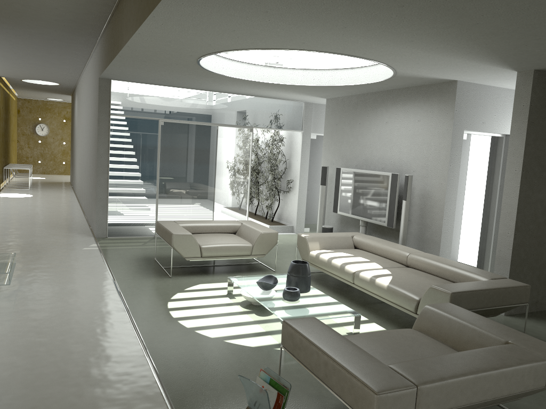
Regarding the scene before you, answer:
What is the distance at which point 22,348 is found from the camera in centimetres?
373

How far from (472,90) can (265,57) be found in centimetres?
280

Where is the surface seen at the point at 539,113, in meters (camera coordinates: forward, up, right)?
(5.13, 0.99, 2.89)

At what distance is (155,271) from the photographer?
20.5 ft

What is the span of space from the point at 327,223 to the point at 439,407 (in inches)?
249

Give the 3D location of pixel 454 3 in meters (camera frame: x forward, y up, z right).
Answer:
(3.10, 1.32, 1.19)

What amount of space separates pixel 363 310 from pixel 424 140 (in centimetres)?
262

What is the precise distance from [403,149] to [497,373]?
4664 millimetres

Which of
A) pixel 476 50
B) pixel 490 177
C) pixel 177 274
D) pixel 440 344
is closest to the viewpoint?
pixel 440 344

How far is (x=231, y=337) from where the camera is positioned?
4.21 m

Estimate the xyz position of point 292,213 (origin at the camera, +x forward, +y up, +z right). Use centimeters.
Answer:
(994, -20, 41)

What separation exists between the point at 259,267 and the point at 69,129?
17800mm

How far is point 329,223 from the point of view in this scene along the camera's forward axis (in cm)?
863

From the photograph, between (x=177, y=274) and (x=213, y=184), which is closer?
(x=177, y=274)

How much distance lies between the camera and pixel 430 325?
11.4 feet

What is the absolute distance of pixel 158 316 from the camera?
4601mm

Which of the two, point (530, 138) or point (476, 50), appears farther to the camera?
point (530, 138)

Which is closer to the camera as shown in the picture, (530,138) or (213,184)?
(530,138)

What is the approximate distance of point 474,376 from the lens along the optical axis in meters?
2.47

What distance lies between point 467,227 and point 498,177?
832 mm

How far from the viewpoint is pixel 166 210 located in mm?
8566

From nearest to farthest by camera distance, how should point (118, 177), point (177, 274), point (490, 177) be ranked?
point (177, 274)
point (490, 177)
point (118, 177)

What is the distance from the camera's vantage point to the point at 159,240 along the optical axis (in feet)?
26.9
